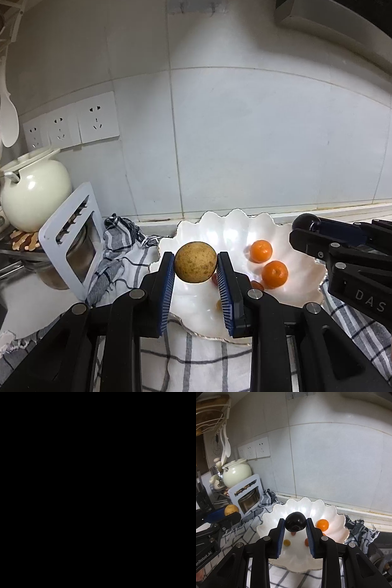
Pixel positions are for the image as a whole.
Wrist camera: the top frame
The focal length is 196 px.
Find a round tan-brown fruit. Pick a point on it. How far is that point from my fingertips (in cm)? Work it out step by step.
Where the fingertips would meet: at (194, 258), depth ≈ 13.1 cm
Round tan-brown fruit: at (195, 262), depth ≈ 10.6 cm
Forward = object depth - fingertip depth = 10.6 - 13.1 = -2.5 cm
Right of the fingertips ≈ 0.0 cm
Down from the fingertips ≈ -0.4 cm
Distance = √(forward² + right² + down²) = √((-2.5)² + 0.0² + (-0.4)²) = 2.5 cm
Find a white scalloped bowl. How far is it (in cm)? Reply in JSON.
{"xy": [229, 227], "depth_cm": 40.4}
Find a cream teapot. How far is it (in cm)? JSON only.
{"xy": [35, 190], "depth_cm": 23.7}
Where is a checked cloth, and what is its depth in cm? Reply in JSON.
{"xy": [191, 367], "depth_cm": 20.0}
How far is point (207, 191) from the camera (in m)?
0.406
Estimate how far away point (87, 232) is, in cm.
35.5
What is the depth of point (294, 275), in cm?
30.2
